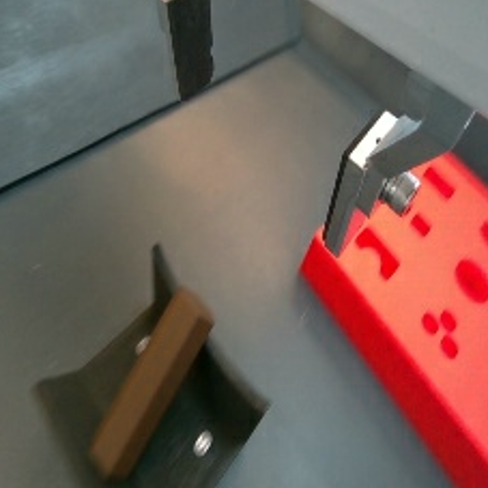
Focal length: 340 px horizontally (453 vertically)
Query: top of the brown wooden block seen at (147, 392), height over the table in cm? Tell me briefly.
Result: Its top is 8.8 cm up.
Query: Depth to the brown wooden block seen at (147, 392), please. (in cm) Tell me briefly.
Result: Close to 21.7 cm.
